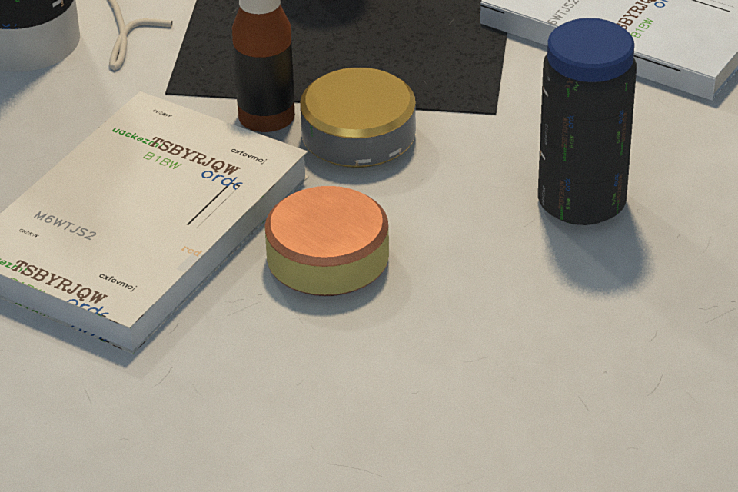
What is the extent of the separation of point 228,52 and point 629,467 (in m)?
0.529

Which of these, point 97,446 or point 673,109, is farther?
point 673,109

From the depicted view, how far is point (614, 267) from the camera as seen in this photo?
4.881 feet

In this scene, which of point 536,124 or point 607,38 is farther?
point 536,124

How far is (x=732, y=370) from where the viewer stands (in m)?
1.407

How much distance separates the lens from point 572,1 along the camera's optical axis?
1.699 m

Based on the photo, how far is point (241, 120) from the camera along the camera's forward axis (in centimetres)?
161.7

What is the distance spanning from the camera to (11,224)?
149.7 cm

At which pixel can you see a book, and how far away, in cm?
(140,218), 150.0 cm

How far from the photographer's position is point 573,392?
1.394m

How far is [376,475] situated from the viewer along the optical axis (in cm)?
134.0

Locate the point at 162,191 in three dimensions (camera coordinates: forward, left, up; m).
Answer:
(1.522, 0.146, 0.038)

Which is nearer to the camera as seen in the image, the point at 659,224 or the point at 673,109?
the point at 659,224

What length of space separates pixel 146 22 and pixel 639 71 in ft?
1.294

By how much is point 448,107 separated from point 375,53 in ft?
0.298

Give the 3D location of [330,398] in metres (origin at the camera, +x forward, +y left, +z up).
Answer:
(1.393, 0.025, -0.099)

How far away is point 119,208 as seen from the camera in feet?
4.949

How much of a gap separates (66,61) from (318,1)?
0.692ft
